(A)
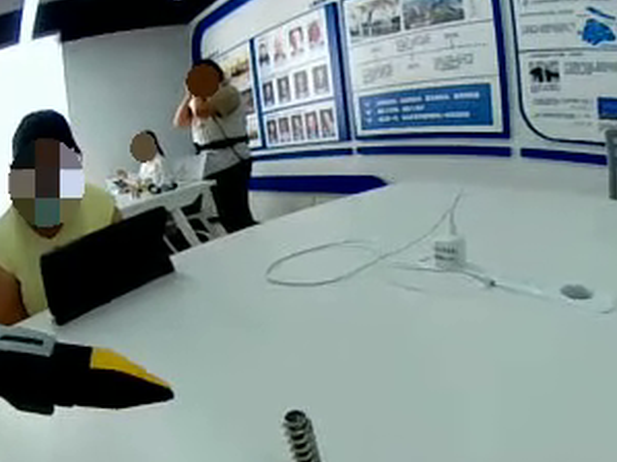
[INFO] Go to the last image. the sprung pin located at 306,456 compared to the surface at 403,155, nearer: The sprung pin located at 306,456.
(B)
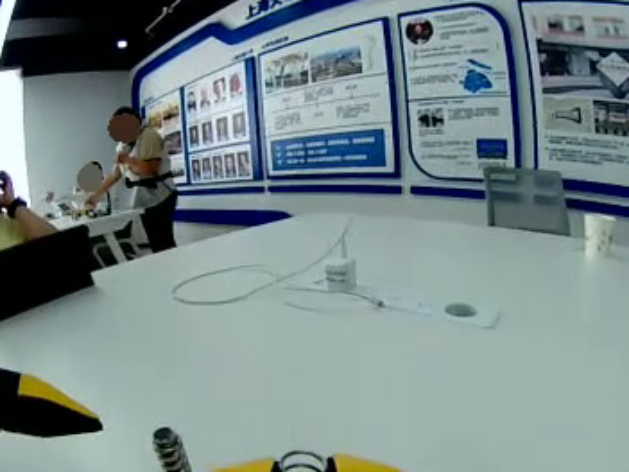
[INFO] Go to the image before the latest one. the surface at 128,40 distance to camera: 13.9 feet.
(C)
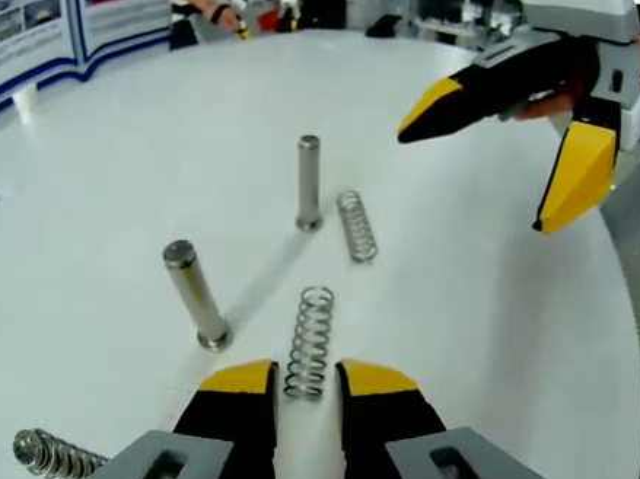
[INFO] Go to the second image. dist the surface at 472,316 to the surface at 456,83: 6.4 feet.
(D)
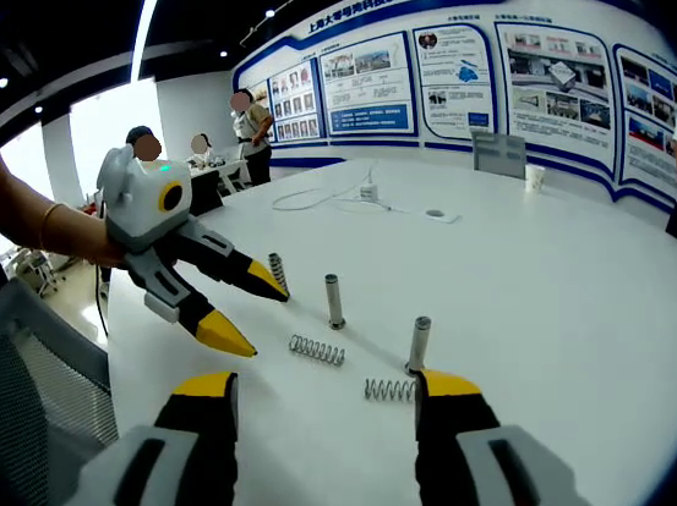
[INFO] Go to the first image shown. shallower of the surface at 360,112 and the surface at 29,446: The surface at 29,446.
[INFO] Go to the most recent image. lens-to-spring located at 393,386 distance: 0.6 feet.
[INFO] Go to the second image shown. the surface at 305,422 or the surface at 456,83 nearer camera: The surface at 305,422.
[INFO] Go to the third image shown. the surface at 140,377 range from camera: 0.4 feet.
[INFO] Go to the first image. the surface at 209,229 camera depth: 8.3 feet.
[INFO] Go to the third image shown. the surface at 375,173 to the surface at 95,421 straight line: 0.8 feet.
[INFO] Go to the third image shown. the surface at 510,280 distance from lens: 0.5 feet.
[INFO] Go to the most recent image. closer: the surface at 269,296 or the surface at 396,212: The surface at 269,296.
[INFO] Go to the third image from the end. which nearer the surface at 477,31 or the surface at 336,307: The surface at 336,307.
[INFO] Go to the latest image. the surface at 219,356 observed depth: 0.7 feet.
